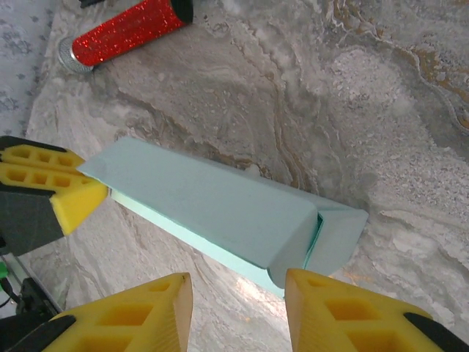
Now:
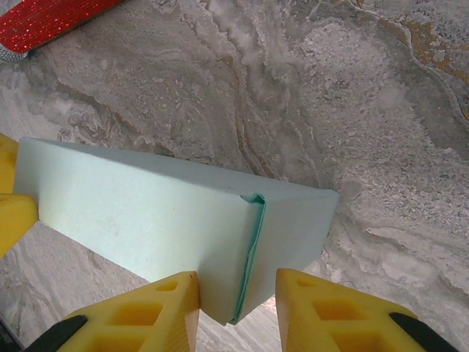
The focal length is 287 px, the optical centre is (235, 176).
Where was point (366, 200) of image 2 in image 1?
[380, 188]
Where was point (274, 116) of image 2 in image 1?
[307, 121]
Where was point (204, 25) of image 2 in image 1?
[250, 47]
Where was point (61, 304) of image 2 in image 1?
[107, 281]
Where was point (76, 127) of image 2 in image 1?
[132, 128]
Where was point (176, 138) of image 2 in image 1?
[222, 138]
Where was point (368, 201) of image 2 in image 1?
[383, 189]
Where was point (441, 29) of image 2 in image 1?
[443, 56]
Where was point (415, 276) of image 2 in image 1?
[419, 249]
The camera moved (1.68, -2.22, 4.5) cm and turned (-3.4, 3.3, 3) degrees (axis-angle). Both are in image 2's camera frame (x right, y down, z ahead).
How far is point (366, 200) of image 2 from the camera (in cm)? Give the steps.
In image 1: (380, 188)
Lens distortion: small
Corrected for the turn = (380, 188) rotated by (3.4, -3.3, -3) degrees = (360, 164)
Disparity in y = 164 - 200 = -36 px
Pixels from centre = 164 - 176 = -12 px
Depth = (focal length * move down - pixels from centre * move ahead) / disparity = (287 * (-2.22) - (-12) * 4.5) / (-36) = (-637.14 - (-54)) / (-36) = -583.14 / (-36) = 16.2 cm
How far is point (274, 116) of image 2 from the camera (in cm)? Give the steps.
In image 1: (307, 121)
Lens distortion: small
Corrected for the turn = (307, 121) rotated by (3.4, -3.3, -3) degrees = (287, 101)
Disparity in y = 101 - 116 = -15 px
Pixels from centre = 101 - 176 = -75 px
Depth = (focal length * move down - pixels from centre * move ahead) / disparity = (287 * (-2.22) - (-75) * 4.5) / (-15) = (-637.14 - (-337.5)) / (-15) = -299.64 / (-15) = 20.0 cm
